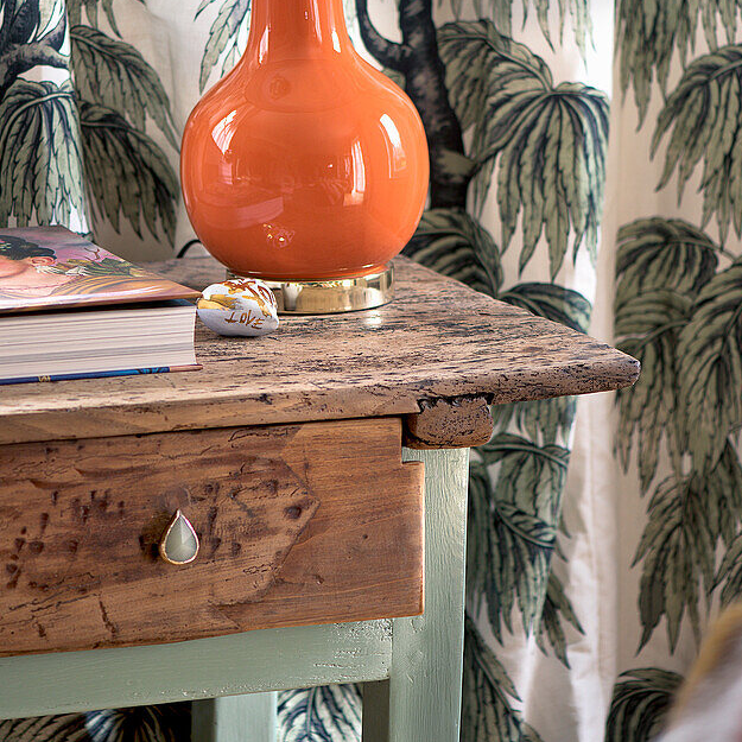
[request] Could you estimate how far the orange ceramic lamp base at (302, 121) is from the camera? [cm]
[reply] Depth: 187.5cm.
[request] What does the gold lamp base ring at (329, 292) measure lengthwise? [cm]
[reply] around 14.3cm
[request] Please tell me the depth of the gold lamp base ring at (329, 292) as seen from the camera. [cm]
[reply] Looks like 191.6cm.
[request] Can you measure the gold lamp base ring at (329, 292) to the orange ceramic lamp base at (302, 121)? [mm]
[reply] Straight line: 156mm.
